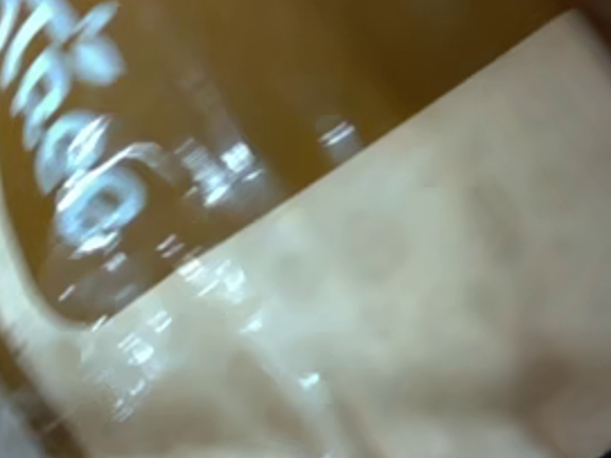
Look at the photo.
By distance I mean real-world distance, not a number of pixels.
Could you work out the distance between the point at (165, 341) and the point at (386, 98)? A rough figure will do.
5 cm
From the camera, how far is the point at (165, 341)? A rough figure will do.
12 cm
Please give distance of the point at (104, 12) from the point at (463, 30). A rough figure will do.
5 cm
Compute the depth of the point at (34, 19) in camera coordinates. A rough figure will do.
11 cm
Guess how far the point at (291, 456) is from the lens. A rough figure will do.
12 cm
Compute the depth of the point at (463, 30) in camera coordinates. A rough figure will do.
10 cm
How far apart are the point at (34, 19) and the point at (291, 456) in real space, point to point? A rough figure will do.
8 cm
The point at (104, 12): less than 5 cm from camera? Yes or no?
no
